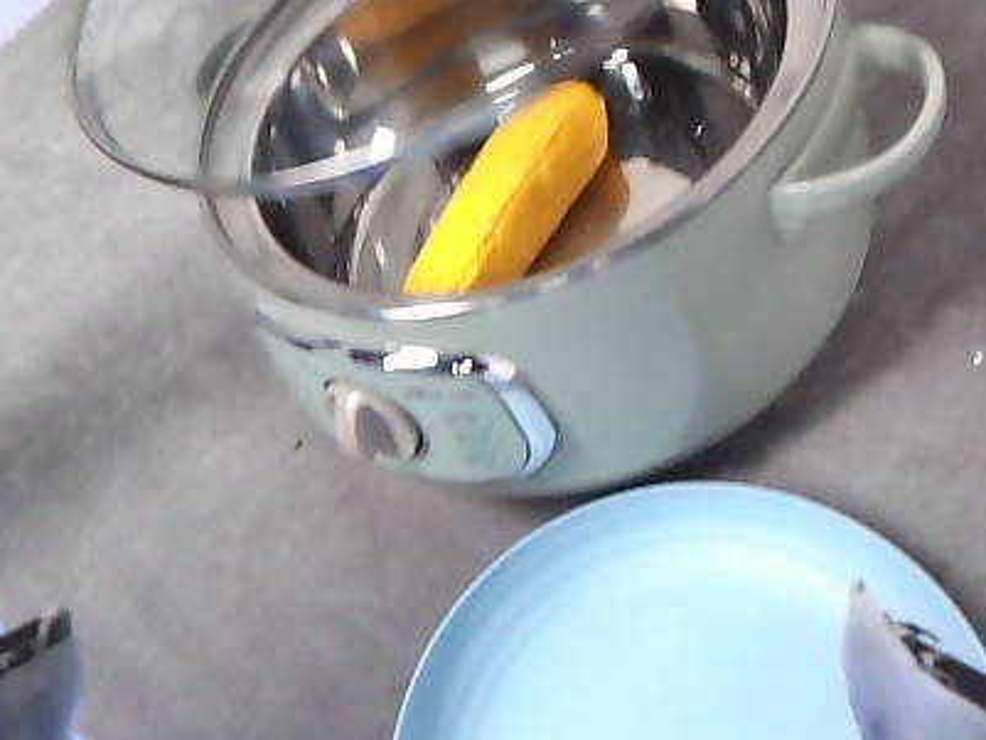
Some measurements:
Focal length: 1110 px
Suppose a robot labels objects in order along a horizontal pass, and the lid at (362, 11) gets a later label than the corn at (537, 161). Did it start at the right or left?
right

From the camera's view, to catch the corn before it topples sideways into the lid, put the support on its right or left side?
left

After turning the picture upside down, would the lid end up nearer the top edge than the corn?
no

